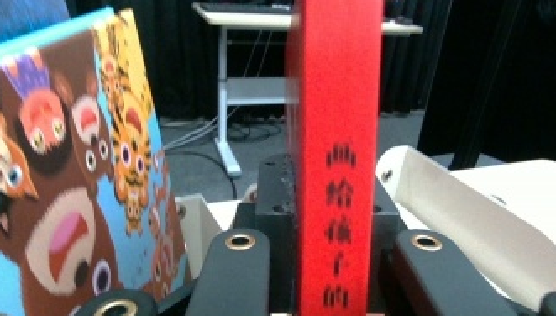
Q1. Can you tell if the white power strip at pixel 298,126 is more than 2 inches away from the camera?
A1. white power strip not found

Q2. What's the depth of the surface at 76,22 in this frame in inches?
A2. 4.6 inches

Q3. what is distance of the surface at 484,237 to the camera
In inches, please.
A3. 8.2 inches

